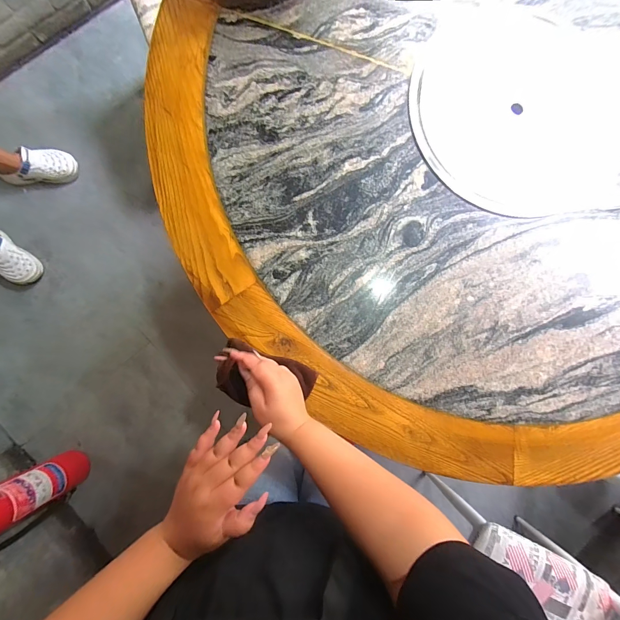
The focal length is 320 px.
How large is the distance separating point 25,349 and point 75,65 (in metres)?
1.18

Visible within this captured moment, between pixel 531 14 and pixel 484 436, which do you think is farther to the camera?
pixel 531 14

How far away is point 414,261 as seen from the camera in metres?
0.53

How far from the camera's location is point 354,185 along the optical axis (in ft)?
1.78

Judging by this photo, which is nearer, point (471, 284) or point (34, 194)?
point (471, 284)

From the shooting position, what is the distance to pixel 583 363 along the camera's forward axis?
20.47 inches

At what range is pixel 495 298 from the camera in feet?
1.73

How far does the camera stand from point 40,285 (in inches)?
49.88

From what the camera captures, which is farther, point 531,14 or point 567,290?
point 531,14

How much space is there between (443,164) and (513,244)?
18.4 centimetres

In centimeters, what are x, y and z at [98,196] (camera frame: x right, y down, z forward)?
(-84.1, -45.2, 132.3)

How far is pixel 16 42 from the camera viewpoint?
135.8 cm

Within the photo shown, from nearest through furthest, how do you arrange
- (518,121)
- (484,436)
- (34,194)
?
(484,436)
(518,121)
(34,194)

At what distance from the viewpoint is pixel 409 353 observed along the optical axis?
515mm

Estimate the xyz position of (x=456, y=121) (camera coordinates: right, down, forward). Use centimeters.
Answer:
(25.8, -33.0, 56.1)

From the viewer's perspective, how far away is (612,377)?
518 mm

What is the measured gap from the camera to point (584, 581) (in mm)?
809

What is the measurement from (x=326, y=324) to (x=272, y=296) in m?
0.10

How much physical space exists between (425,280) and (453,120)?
0.29 metres

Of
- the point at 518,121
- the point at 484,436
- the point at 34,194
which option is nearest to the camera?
the point at 484,436

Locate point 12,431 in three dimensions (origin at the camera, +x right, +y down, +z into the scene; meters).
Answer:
(-1.089, 0.448, 1.191)

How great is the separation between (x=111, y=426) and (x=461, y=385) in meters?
1.26

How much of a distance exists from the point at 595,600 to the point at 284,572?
3.517 ft
